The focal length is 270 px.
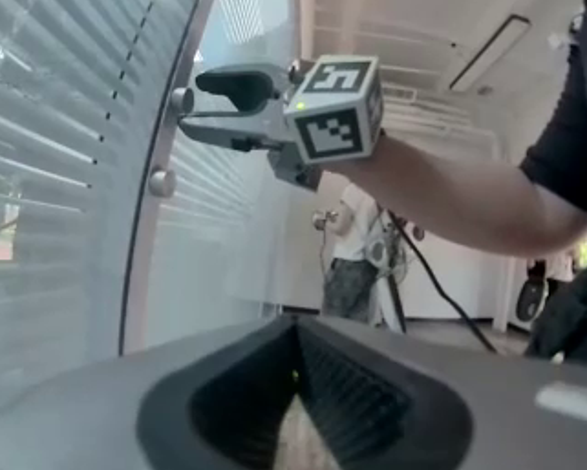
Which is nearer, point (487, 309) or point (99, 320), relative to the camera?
point (99, 320)

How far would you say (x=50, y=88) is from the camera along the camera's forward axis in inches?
5.21

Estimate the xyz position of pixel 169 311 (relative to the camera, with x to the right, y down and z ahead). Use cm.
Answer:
(-17.2, 11.3, 37.1)

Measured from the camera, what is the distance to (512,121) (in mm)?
3219

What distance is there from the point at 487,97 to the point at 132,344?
4591mm

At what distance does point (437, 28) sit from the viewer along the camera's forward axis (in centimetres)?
224.3

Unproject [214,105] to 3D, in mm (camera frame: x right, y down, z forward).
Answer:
(-128, -208, 403)

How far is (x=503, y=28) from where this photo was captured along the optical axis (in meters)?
1.545

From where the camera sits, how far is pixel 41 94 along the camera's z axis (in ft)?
0.416

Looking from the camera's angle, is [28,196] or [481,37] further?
[481,37]

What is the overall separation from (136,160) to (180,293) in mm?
227

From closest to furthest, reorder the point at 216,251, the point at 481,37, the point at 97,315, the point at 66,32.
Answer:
the point at 66,32
the point at 97,315
the point at 216,251
the point at 481,37

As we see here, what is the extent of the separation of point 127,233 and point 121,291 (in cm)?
6.0

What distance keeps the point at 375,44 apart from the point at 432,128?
1413 millimetres

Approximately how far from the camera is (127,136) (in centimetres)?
22.6

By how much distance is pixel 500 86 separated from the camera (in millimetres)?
2867

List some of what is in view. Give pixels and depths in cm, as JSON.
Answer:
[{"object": "knob", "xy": [163, 185], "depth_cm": 25.7}]

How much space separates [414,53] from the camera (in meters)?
2.744
